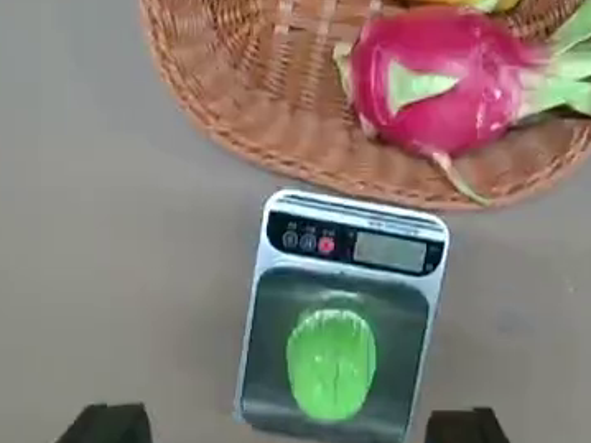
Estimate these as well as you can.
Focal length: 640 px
> is the green apple over 10 cm wide
Yes or no?
no
> Say how far the woven basket at pixel (190,35) is from the white electronic scale at pixel (358,249). Measure in cm.
20.6 cm
> Of the pink dragon fruit and the green apple, which one is farther from the camera?
the green apple
> Compute the depth of the woven basket in camera coordinates. Measure in cm.
46.9 cm
